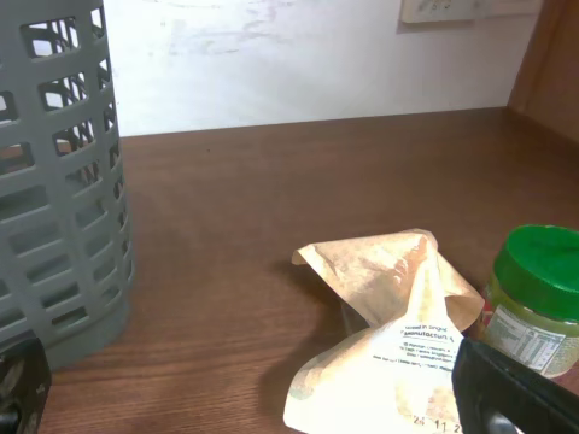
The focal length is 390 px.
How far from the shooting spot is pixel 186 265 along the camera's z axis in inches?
13.88

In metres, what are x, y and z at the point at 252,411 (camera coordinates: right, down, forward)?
(-0.024, 0.124, 0.247)

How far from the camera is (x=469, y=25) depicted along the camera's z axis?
606 mm

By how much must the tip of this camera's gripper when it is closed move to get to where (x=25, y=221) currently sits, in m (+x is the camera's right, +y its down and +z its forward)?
(-0.122, -0.032, 0.088)

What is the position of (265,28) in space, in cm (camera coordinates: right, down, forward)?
(-3.3, -26.1, 53.8)

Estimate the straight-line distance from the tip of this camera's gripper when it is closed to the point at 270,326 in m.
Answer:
0.21

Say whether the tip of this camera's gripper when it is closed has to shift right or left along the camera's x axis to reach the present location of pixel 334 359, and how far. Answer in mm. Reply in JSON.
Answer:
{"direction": "right", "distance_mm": 35}

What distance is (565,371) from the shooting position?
10.78 inches

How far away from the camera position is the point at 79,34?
161 millimetres

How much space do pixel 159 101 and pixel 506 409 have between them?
0.58 metres

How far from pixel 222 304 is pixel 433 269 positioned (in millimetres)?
162

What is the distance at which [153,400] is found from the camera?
9.77 inches

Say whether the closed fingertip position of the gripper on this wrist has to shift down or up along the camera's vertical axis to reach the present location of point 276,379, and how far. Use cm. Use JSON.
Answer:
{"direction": "down", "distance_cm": 7.6}

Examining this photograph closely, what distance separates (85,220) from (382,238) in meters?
0.20

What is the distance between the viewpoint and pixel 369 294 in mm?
283

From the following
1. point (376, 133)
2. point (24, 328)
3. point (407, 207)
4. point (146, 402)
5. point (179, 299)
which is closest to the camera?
point (24, 328)

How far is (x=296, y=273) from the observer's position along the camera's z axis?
0.35 metres

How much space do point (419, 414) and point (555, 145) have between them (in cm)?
52.4

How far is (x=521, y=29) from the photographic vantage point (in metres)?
0.63

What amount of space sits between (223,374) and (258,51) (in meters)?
0.45

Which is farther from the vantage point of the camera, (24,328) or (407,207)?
(407,207)

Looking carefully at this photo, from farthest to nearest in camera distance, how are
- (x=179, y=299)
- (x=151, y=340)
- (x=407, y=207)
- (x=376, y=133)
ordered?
(x=376, y=133) > (x=407, y=207) > (x=179, y=299) > (x=151, y=340)

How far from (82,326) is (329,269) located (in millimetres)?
178

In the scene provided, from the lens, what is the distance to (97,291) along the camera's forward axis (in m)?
0.24

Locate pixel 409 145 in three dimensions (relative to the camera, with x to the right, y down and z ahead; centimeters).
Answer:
(16.9, -10.2, 57.3)

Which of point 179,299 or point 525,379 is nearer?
point 525,379

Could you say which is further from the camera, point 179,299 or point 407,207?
point 407,207
